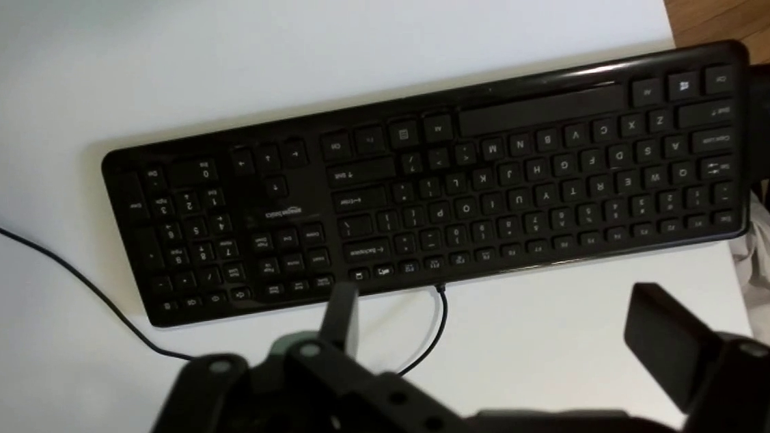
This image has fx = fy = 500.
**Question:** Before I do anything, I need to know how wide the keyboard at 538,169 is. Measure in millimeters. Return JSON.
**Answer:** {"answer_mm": 135}

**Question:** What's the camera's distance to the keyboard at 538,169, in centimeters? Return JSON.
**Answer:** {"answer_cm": 34.8}

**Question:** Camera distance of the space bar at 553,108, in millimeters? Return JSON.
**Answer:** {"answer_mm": 337}

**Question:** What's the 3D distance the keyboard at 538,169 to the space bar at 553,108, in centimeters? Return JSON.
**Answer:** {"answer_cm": 4.2}

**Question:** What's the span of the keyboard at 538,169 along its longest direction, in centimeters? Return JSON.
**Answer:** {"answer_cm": 44.6}

